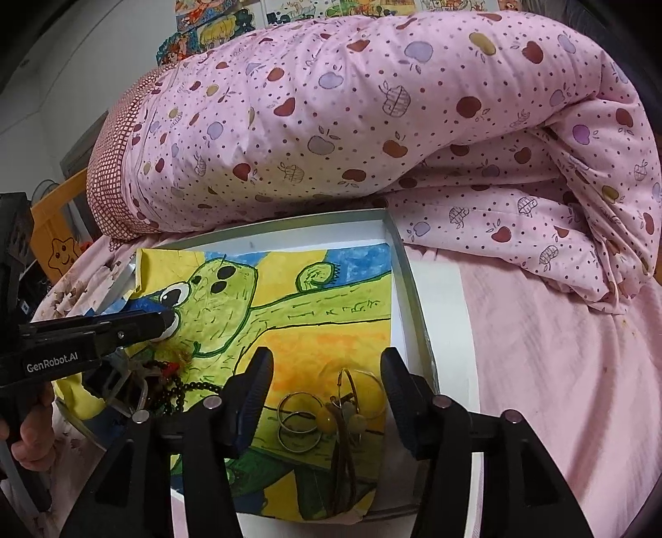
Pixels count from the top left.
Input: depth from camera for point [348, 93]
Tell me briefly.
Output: Estimated at 13.6 cm.
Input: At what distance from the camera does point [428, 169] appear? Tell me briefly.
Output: 22.8 cm from the camera.
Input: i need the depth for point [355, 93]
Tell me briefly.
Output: Estimated at 13.5 cm.
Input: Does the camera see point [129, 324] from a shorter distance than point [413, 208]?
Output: yes
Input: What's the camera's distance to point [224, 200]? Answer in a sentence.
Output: Its depth is about 26.1 cm.
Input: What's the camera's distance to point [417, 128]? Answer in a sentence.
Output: Its depth is about 14.5 cm.
